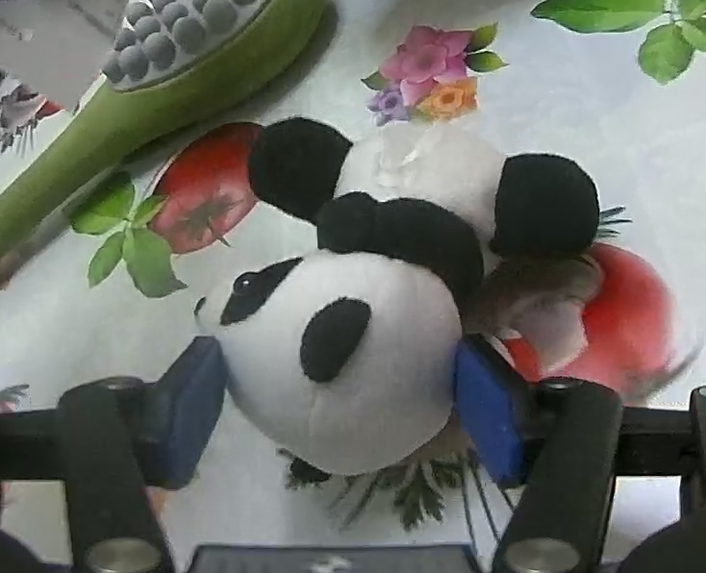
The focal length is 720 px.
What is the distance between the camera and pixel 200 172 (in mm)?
315

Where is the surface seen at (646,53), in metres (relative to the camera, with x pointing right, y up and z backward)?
(0.108, 0.082, -0.235)

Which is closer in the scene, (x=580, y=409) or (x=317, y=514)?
(x=580, y=409)

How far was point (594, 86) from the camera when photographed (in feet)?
0.78

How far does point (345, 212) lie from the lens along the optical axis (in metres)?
0.15

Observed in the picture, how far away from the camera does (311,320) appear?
134 millimetres

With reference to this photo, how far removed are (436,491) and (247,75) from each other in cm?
19.9

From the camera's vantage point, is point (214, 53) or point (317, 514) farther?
point (214, 53)

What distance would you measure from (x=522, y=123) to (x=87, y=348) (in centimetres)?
20.1

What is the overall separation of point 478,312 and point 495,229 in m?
0.05

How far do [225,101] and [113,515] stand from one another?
272mm

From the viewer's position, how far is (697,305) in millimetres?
184

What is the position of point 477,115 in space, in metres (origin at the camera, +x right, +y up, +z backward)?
(0.046, 0.063, -0.256)

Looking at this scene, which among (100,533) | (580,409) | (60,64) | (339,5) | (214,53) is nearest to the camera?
(100,533)

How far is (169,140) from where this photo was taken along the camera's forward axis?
1.120 ft

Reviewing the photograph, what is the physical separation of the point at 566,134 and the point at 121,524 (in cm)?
20.9

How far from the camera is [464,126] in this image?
25.7 centimetres

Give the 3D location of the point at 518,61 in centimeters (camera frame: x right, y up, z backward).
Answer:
(6.5, 8.6, -26.0)

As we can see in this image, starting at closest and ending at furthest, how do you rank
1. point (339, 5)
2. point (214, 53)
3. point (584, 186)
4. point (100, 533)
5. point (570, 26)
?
point (100, 533)
point (584, 186)
point (570, 26)
point (214, 53)
point (339, 5)

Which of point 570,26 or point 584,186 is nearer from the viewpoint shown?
point 584,186

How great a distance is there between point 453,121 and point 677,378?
0.427 feet

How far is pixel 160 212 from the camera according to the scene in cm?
31.6

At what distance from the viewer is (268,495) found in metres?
0.22
